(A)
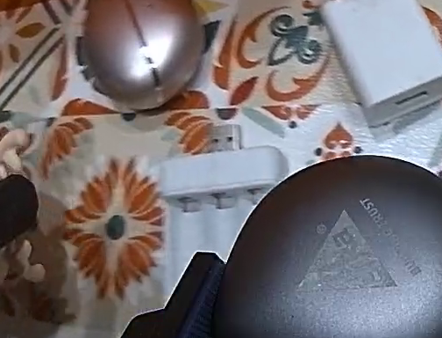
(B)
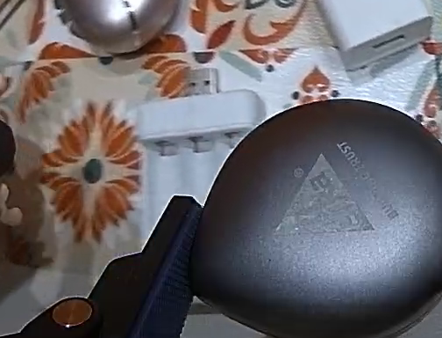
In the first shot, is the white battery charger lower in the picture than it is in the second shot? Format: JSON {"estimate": "yes"}
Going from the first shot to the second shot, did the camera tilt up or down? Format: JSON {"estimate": "down"}
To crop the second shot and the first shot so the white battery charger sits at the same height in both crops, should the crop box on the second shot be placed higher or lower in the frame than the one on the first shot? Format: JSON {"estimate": "higher"}
